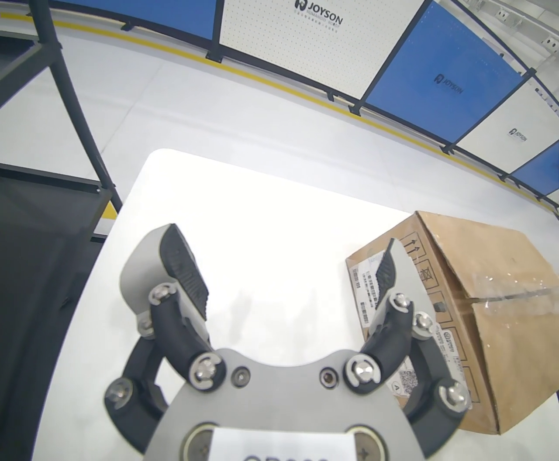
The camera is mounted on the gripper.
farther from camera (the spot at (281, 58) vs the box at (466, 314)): the spot at (281, 58)
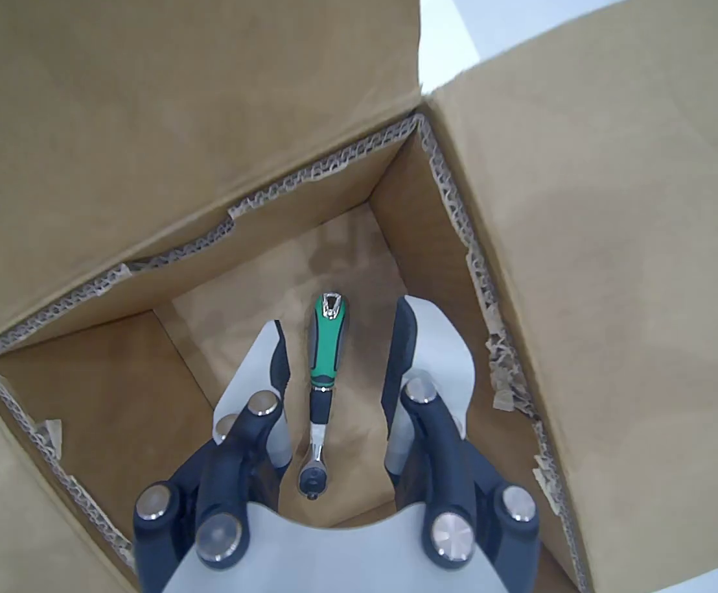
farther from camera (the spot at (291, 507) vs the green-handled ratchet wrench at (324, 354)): the spot at (291, 507)
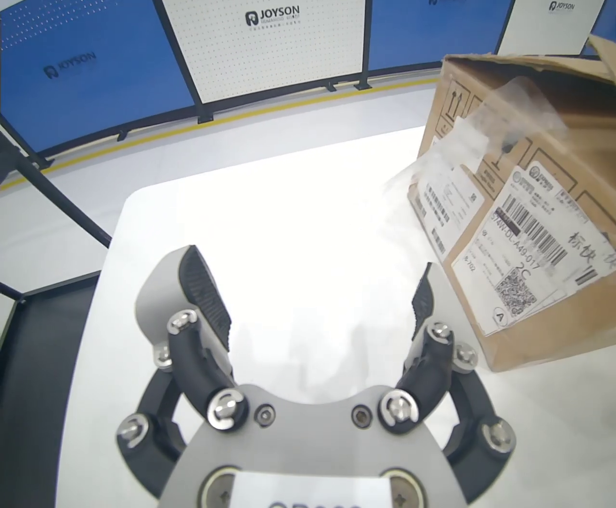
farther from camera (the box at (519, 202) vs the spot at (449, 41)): the spot at (449, 41)
